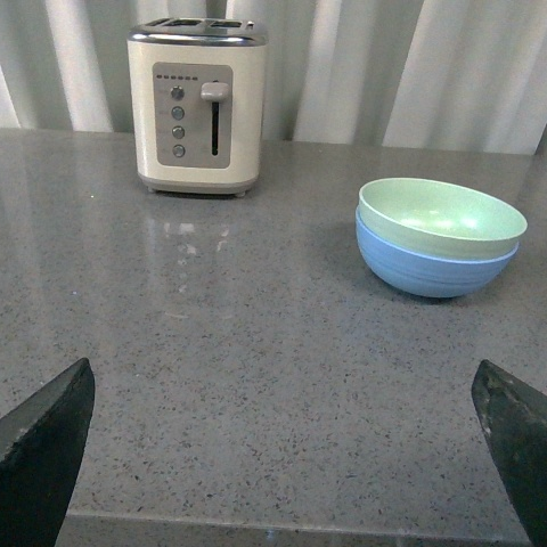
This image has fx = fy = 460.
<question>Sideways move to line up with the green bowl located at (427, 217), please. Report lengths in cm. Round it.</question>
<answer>18 cm to the right</answer>
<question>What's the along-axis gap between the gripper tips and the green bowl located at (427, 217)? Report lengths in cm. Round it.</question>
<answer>34 cm</answer>
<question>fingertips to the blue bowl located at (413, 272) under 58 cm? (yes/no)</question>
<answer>yes</answer>
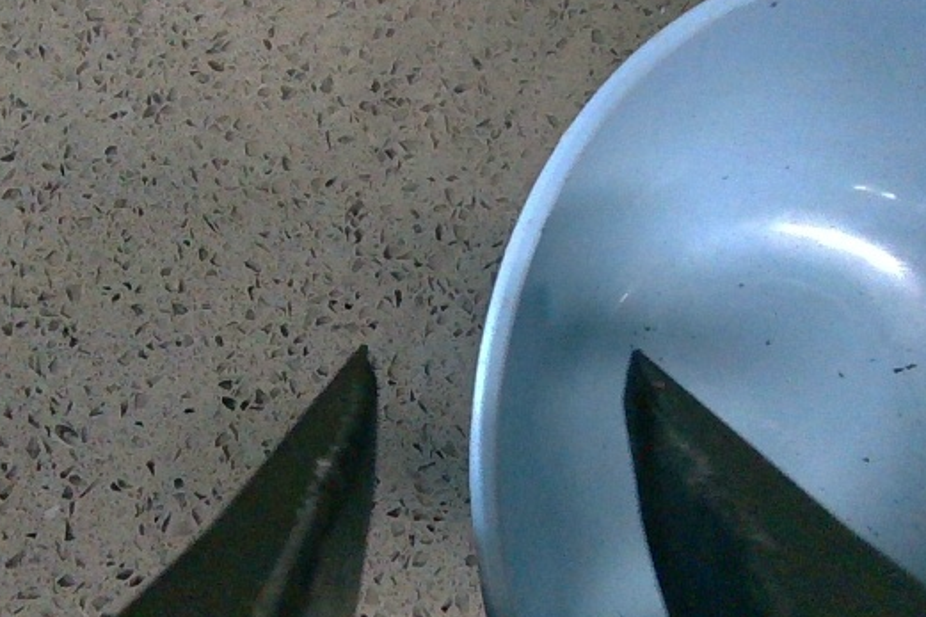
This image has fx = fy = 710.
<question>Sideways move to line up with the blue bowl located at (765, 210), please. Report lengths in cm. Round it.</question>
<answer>5 cm to the right</answer>
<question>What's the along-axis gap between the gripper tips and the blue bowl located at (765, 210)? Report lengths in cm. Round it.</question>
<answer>4 cm</answer>
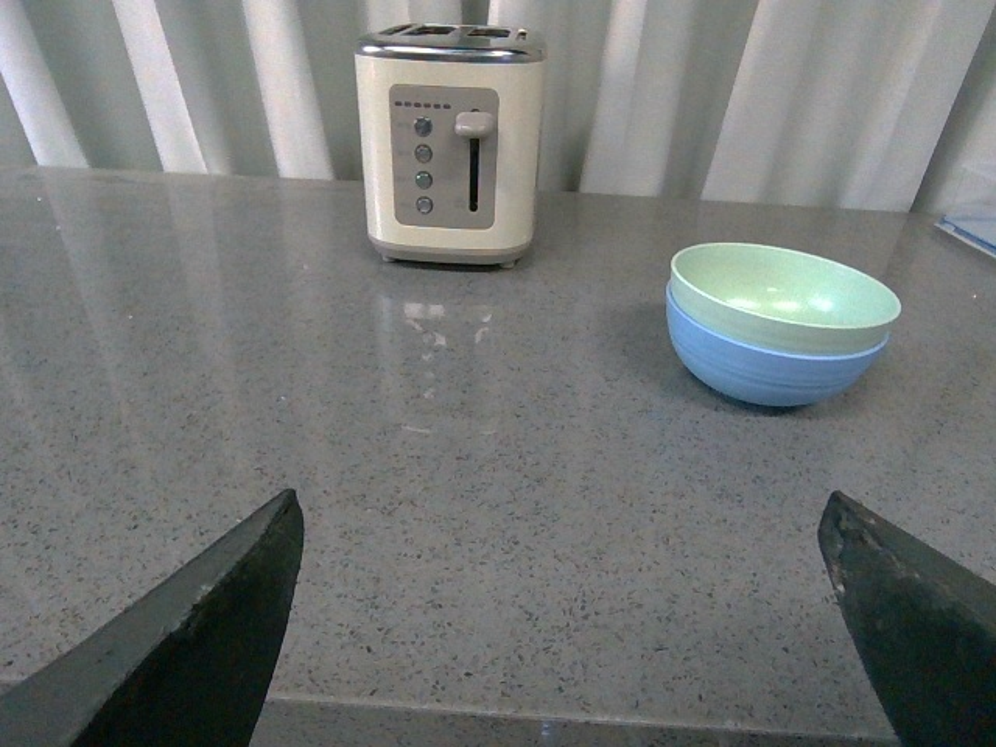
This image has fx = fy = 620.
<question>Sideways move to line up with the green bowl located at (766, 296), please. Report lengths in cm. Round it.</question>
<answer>18 cm to the right</answer>
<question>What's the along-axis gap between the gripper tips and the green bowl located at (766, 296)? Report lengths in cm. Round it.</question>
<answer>34 cm</answer>
